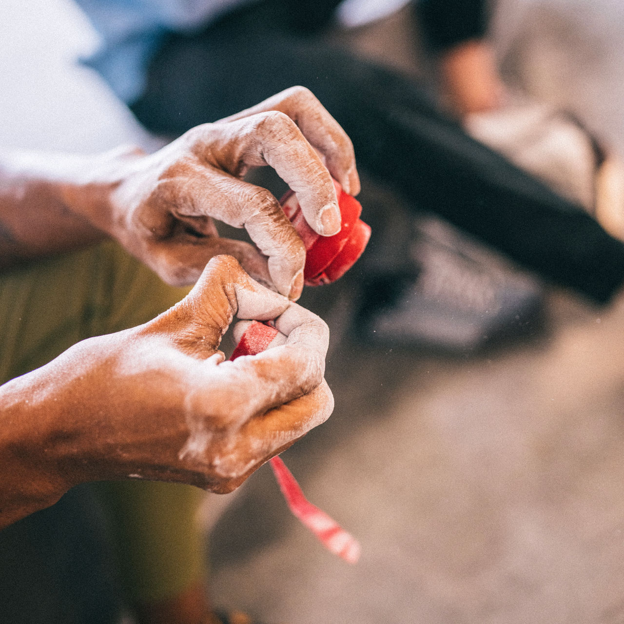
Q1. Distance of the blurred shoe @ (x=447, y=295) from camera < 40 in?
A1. Yep

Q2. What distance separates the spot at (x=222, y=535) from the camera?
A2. About 26.0 in

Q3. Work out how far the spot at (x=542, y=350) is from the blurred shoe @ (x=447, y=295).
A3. About 4.8 in

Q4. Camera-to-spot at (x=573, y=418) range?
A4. About 26.2 in

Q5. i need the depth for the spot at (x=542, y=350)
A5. About 27.8 in

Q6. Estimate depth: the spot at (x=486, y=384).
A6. About 27.1 in

